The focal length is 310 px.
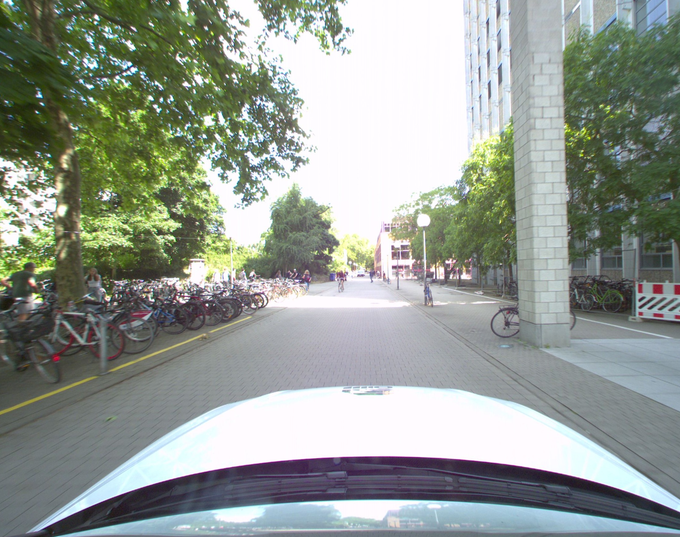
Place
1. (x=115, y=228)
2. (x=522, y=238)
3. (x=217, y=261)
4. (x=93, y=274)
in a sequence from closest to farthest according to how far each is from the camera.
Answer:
(x=522, y=238) < (x=115, y=228) < (x=93, y=274) < (x=217, y=261)

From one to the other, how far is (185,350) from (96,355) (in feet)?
4.41

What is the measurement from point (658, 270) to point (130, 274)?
117ft

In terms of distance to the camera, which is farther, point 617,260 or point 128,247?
point 128,247

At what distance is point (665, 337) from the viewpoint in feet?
19.3

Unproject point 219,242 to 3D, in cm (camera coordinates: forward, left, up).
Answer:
(4208, 1579, 334)

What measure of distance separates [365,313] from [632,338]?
25.1 ft

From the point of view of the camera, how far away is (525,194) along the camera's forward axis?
569 cm

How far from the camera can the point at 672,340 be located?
18.4 ft

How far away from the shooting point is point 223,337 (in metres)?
7.62

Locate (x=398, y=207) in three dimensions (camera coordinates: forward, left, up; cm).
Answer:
(4460, -873, 876)

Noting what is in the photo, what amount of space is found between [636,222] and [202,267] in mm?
25268

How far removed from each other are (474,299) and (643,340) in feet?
29.1

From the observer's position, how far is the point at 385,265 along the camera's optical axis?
61954 millimetres

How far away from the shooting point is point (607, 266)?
18.0 metres

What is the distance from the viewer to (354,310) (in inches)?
491

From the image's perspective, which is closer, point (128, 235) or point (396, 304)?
point (396, 304)

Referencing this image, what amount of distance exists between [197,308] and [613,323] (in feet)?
36.5

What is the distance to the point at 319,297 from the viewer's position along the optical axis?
1892 centimetres

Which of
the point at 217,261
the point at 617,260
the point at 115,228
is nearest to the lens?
the point at 617,260

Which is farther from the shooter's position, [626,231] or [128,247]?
[128,247]

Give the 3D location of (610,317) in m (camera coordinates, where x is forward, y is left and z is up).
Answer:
(8.60, -8.11, -1.43)

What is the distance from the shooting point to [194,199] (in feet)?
29.1
